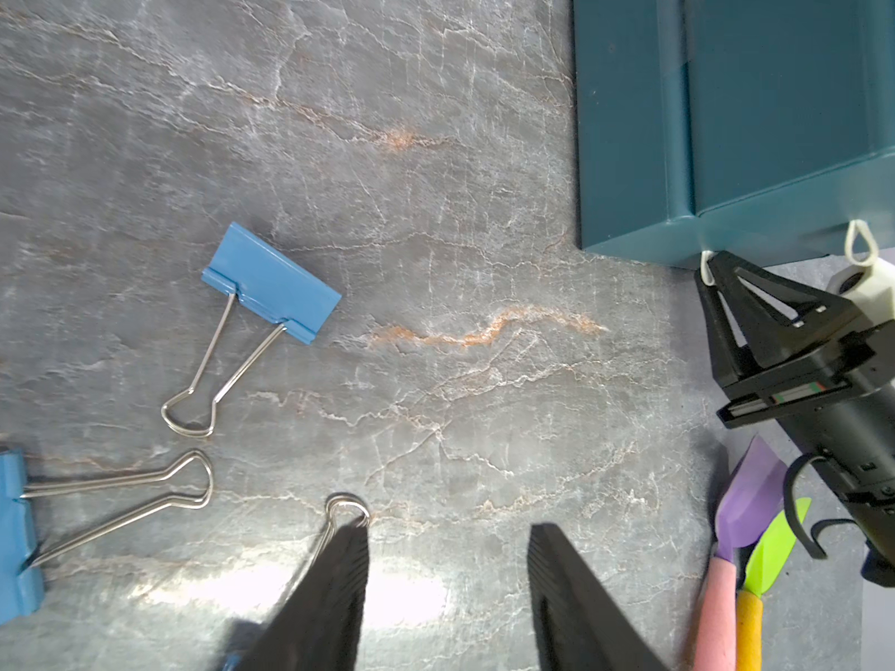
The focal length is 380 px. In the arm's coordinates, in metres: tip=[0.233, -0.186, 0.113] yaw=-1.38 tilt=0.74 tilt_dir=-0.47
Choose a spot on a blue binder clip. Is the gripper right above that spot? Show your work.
Blue binder clip: pixel (253, 273)
Spot straight below the gripper: (340, 459)
Offset right in the image ≈ -0.042 m
Offset up in the image ≈ 0.078 m
Image right, in the arm's axes = (cos(yaw), sin(yaw)) = (cos(-1.38), sin(-1.38)) = (0.190, -0.982)
Image up, in the arm's axes = (-sin(yaw), cos(yaw)) = (0.982, 0.190)
Move = offset right · image right + offset up · image up = -0.042 · (0.190, -0.982) + 0.078 · (0.982, 0.190) = (0.069, 0.056) m
Target = tip + move = (0.233, -0.186) + (0.069, 0.056) = (0.302, -0.130) m
Length of the move = √(0.069² + 0.056²) = 0.089 m
Lined up (within 0.02 m)? 0.089 ≥ 0.02, so no
